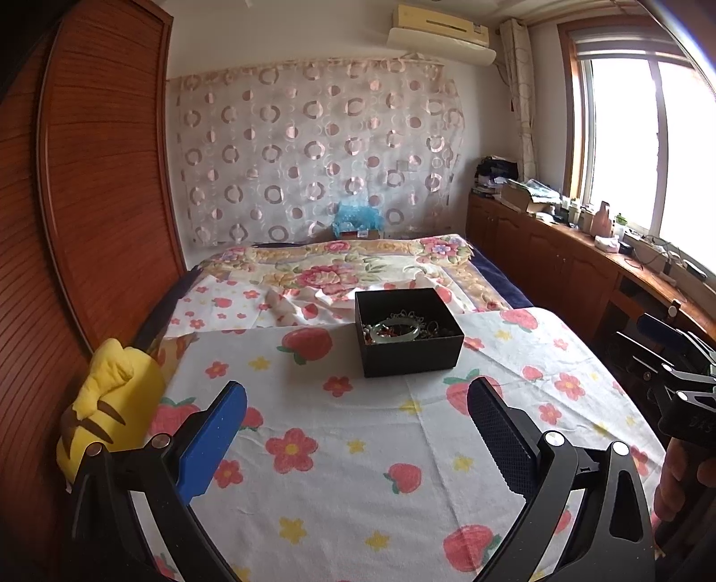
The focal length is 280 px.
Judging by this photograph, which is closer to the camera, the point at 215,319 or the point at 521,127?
the point at 215,319

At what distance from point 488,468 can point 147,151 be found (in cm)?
136.5

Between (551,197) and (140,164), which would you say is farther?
(551,197)

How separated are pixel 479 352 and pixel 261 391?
1.016 feet

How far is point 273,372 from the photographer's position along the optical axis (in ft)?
1.141

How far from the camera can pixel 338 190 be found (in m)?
2.000

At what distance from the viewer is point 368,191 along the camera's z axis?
80.31 inches

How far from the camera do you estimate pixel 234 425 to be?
0.093 m

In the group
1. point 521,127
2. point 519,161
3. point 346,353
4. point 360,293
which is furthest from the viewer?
point 519,161

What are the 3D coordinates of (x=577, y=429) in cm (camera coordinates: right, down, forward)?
(27.8, 15.8, 23.8)

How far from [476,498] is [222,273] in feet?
3.997

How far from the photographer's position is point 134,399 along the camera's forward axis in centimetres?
39.5

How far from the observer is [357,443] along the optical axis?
0.858 ft

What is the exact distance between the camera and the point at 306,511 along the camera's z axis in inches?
7.64

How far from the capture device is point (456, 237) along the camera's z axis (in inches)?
57.95

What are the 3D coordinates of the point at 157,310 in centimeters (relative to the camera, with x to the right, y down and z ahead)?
(-75.7, 2.4, 84.2)

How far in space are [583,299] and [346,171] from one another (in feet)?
5.964

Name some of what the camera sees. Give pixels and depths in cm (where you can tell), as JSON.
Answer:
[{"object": "bed", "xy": [358, 469], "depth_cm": 23.4}, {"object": "pale bangle", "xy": [395, 328]}, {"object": "black box", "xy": [409, 358], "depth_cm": 33.1}]
